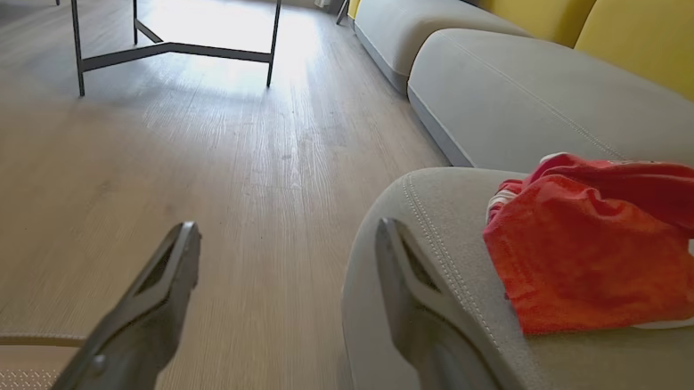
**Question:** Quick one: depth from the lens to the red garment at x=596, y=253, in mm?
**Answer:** 313

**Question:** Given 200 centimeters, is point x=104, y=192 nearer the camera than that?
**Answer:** yes

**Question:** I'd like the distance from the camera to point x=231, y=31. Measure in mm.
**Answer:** 2312

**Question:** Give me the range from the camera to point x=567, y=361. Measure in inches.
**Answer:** 13

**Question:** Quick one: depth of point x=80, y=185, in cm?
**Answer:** 93

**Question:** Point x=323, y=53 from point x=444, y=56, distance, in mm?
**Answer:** 962

